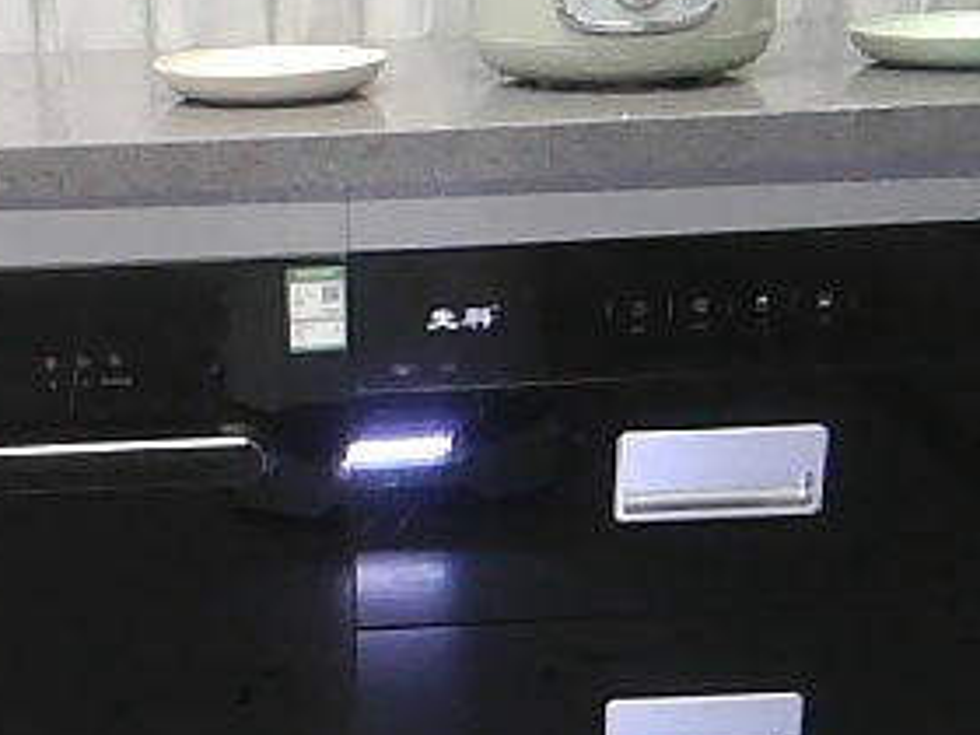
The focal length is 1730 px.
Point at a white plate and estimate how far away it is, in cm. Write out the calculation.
Pixel: (264, 75)
Opposite edges: (159, 75), (376, 75)
Apparent size = 376 - 159 = 217 px
Physical size ≈ 17.3 cm
Distance from the camera = focal length × physical size / apparent size = 1730 × 17.3 / 217 = 137.9 cm
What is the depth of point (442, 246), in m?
1.284
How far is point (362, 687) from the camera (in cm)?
142.7
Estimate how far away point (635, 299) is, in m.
1.305
